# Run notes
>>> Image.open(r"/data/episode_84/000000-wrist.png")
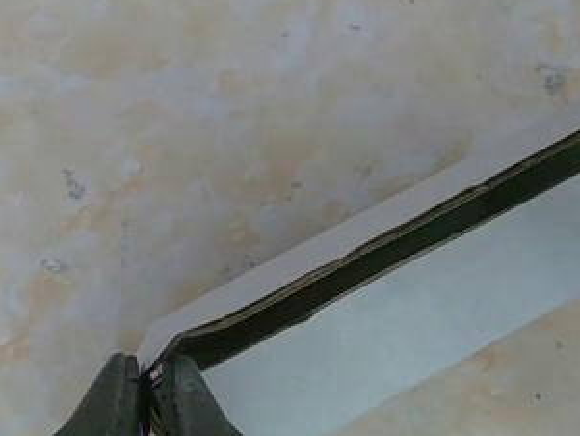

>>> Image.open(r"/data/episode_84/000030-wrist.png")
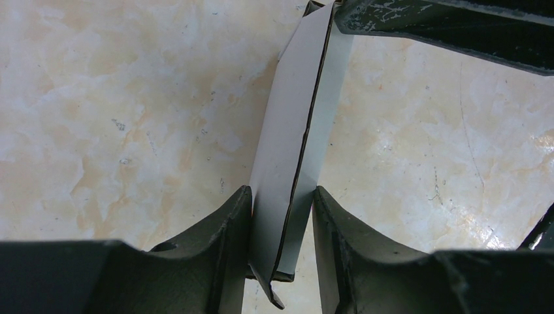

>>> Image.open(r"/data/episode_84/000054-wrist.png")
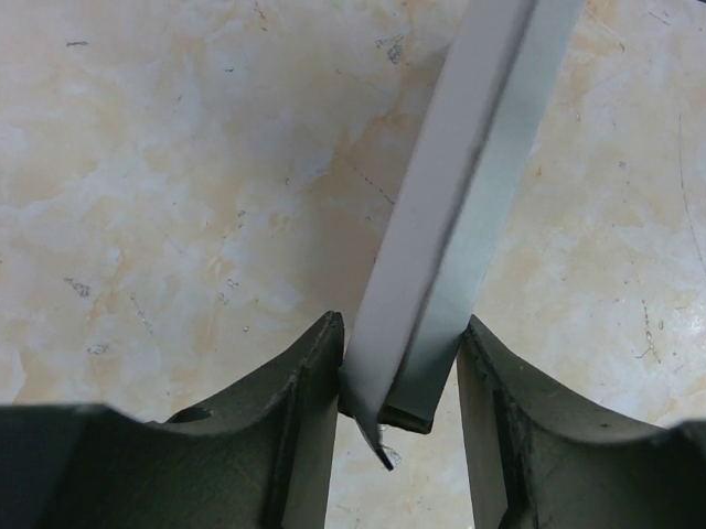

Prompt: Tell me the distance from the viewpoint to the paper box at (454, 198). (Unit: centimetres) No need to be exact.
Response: 12

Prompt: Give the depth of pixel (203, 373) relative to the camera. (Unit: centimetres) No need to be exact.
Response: 20

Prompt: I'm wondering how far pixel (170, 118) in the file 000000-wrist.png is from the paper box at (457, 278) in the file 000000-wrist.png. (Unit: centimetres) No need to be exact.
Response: 12

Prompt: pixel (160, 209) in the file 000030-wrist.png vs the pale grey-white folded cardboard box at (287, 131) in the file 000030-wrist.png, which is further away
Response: pixel (160, 209) in the file 000030-wrist.png

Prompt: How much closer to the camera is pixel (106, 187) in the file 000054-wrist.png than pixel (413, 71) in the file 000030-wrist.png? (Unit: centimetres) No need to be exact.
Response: 3

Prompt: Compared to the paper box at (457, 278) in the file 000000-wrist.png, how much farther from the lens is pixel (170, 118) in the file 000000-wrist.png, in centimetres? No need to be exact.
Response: 8

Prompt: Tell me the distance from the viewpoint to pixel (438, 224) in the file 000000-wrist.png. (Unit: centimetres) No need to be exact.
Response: 18

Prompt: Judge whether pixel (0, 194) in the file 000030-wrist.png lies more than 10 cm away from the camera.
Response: Yes

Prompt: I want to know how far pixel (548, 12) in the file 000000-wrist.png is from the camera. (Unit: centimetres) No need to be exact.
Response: 29

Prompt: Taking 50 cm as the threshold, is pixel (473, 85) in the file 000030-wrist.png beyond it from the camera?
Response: No

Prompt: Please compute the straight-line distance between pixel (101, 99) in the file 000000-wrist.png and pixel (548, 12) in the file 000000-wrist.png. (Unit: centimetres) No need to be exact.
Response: 15

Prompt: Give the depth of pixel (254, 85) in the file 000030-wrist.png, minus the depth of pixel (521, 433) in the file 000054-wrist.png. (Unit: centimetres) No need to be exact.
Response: 14

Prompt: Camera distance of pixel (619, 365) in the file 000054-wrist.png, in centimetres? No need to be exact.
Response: 21

